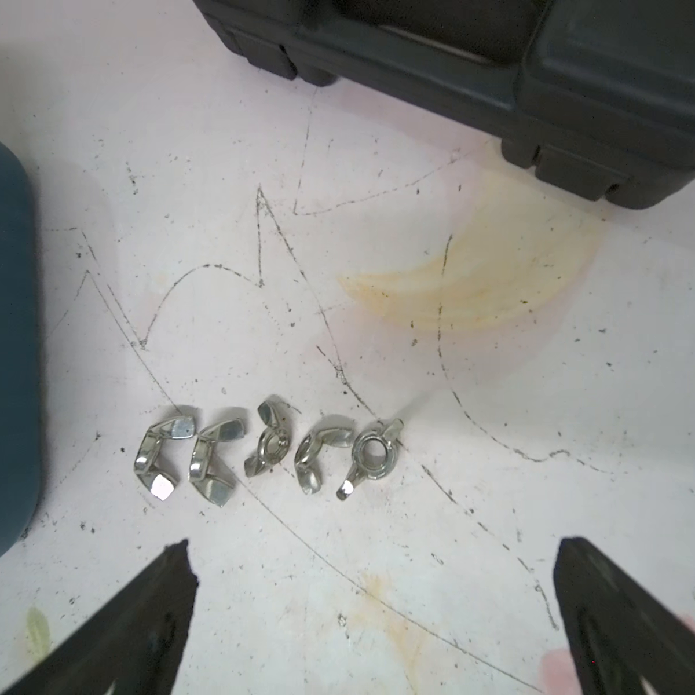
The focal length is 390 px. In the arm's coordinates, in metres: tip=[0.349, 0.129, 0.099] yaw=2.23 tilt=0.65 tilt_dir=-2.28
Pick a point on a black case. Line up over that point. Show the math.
Black case: at (604, 72)
Where the gripper would land: (402, 493)
Offset right in the image ~ 0.070 m
Offset up in the image ~ 0.130 m
Image right, in the arm's axes = (cos(yaw), sin(yaw)) = (cos(2.23), sin(2.23)) = (-0.612, 0.790)
Image up, in the arm's axes = (-sin(yaw), cos(yaw)) = (-0.790, -0.612)
Move = offset right * image right + offset up * image up = 0.070 * (-0.612, 0.790) + 0.130 * (-0.790, -0.612) = (-0.146, -0.024) m
Goal = tip + move = (0.349, 0.129) + (-0.146, -0.024) = (0.203, 0.105) m
Distance to move = sqrt((-0.146)**2 + (-0.024)**2) = 0.148 m
Lined up to begin with (within 0.02 m)? 0.148 >= 0.02, so no
